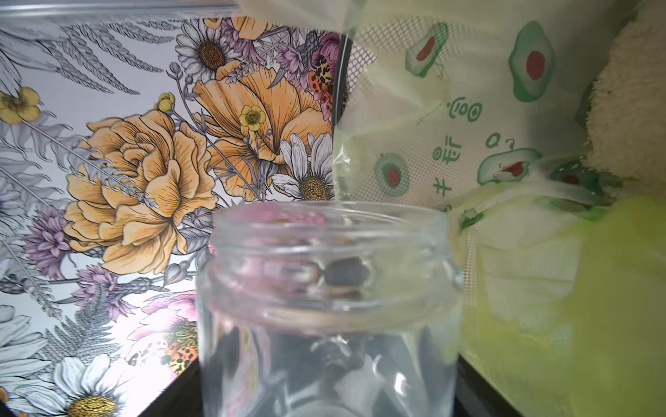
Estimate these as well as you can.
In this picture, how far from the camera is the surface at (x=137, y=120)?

48.8 cm

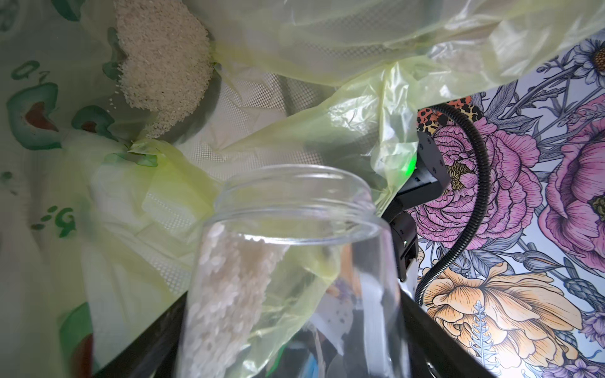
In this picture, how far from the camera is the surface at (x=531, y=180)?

50.8 cm

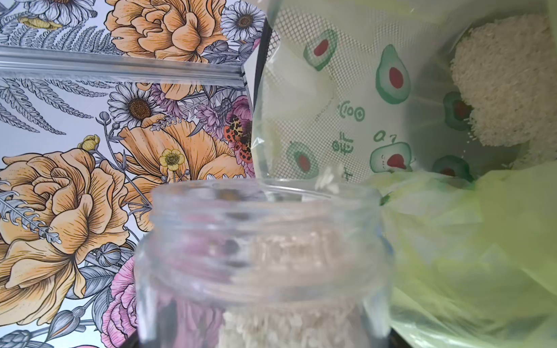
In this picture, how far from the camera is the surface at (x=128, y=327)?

47.3 cm

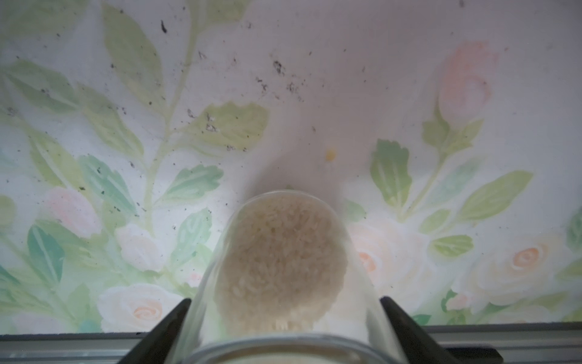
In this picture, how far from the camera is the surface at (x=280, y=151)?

14.0 cm

